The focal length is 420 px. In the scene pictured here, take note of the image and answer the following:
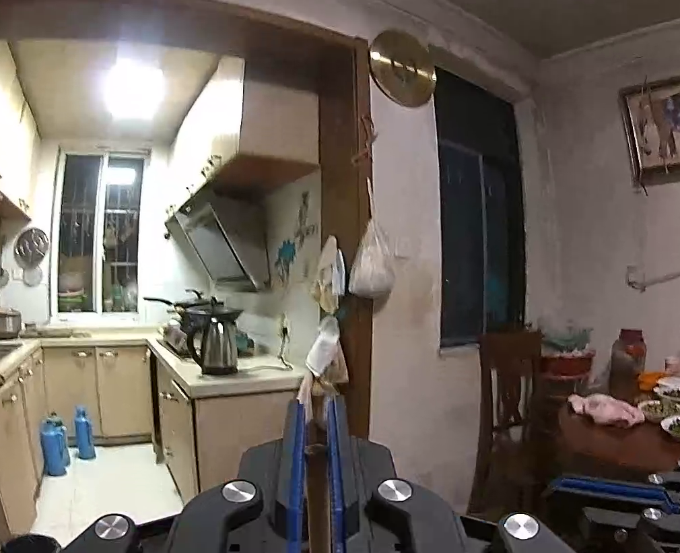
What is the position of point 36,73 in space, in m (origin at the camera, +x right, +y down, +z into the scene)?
(-1.658, -1.178, 1.639)

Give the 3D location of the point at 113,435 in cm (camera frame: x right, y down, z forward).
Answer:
(-159.5, 111.3, 245.9)

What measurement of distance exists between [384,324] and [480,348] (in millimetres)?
611

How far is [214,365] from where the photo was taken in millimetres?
1569

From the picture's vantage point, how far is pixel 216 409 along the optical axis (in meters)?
1.432

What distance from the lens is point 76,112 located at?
2.274 m

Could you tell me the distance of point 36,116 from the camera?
84.86 inches

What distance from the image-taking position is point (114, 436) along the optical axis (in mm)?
2462

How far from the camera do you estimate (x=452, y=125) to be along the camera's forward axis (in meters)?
1.893

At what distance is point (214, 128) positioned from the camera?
184.2cm

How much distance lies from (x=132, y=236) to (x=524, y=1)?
3231 mm

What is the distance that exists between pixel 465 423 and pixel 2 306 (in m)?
3.182

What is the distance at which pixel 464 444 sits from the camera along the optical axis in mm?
1754

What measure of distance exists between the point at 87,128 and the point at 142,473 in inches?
98.45

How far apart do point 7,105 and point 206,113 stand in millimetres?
1137

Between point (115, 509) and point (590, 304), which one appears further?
point (590, 304)

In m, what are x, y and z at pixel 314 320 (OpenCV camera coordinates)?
(-0.109, 0.188, 1.748)

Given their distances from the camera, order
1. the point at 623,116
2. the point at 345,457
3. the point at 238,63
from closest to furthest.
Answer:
the point at 345,457 → the point at 238,63 → the point at 623,116

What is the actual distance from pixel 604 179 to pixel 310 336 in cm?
177.9

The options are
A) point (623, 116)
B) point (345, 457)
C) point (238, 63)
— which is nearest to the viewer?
point (345, 457)

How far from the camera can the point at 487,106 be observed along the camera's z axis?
210.2 centimetres

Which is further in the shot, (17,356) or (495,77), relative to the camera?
(495,77)

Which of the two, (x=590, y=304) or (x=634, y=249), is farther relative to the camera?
(x=590, y=304)
